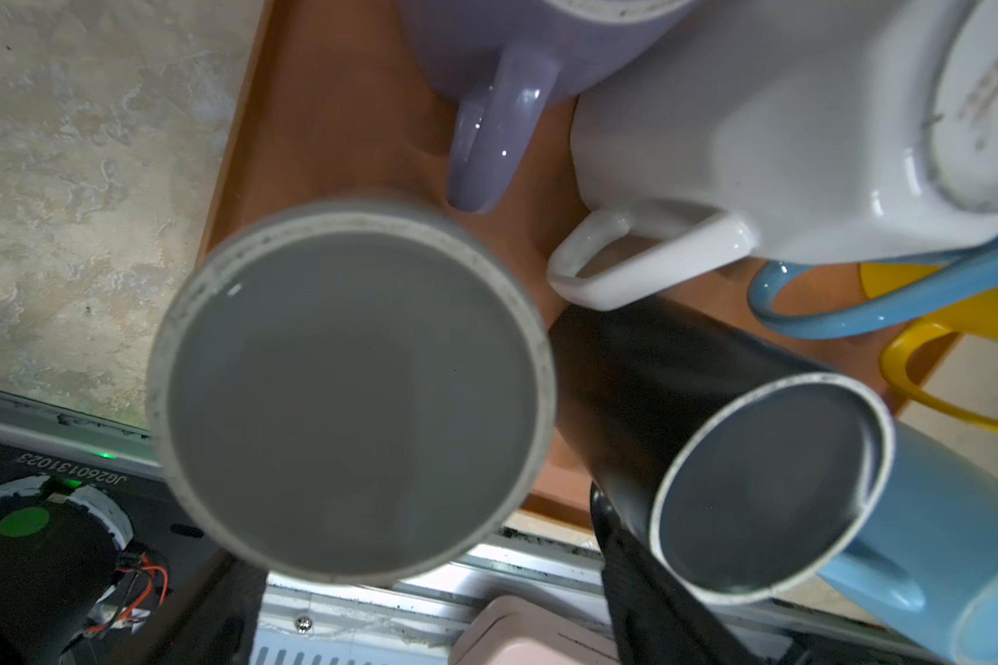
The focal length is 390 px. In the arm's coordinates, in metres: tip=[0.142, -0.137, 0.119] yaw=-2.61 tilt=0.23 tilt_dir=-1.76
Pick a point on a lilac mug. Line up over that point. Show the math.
Lilac mug: at (509, 48)
Where the gripper would land: (408, 370)
Offset right in the image ≈ 0.023 m
Offset up in the image ≈ 0.110 m
Image right, in the arm's axes = (cos(yaw), sin(yaw)) = (cos(-2.61), sin(-2.61)) = (-0.862, -0.507)
Image up, in the arm's axes = (-sin(yaw), cos(yaw)) = (0.507, -0.862)
Move = offset right × image right + offset up × image up = 0.023 × (-0.862, -0.507) + 0.110 × (0.507, -0.862) = (0.036, -0.106) m
Target = tip + move = (0.142, -0.137) + (0.036, -0.106) = (0.178, -0.243) m
Length of the move = √(0.036² + (-0.106)²) = 0.112 m
Lined up to begin with (within 0.02 m)? 0.112 ≥ 0.02, so no
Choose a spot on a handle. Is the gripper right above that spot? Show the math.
Handle: at (501, 107)
Where the gripper would land: (408, 370)
Offset right in the image ≈ 0.022 m
Offset up in the image ≈ 0.098 m
Image right, in the arm's axes = (cos(yaw), sin(yaw)) = (cos(-2.61), sin(-2.61)) = (-0.862, -0.507)
Image up, in the arm's axes = (-sin(yaw), cos(yaw)) = (0.507, -0.862)
Move = offset right × image right + offset up × image up = 0.022 × (-0.862, -0.507) + 0.098 × (0.507, -0.862) = (0.031, -0.096) m
Target = tip + move = (0.142, -0.137) + (0.031, -0.096) = (0.173, -0.233) m
Length of the move = √(0.031² + (-0.096)²) = 0.101 m
Lined up (within 0.02 m)? 0.101 ≥ 0.02, so no
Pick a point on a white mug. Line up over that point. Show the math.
White mug: at (817, 131)
Where the gripper would land: (408, 370)
Offset right in the image ≈ 0.081 m
Offset up in the image ≈ 0.090 m
Image right, in the arm's axes = (cos(yaw), sin(yaw)) = (cos(-2.61), sin(-2.61)) = (-0.862, -0.507)
Image up, in the arm's axes = (-sin(yaw), cos(yaw)) = (0.507, -0.862)
Move = offset right × image right + offset up × image up = 0.081 × (-0.862, -0.507) + 0.090 × (0.507, -0.862) = (-0.024, -0.119) m
Target = tip + move = (0.142, -0.137) + (-0.024, -0.119) = (0.118, -0.256) m
Length of the move = √((-0.024)² + (-0.119)²) = 0.121 m
Lined up to begin with (within 0.02 m)? 0.121 ≥ 0.02, so no
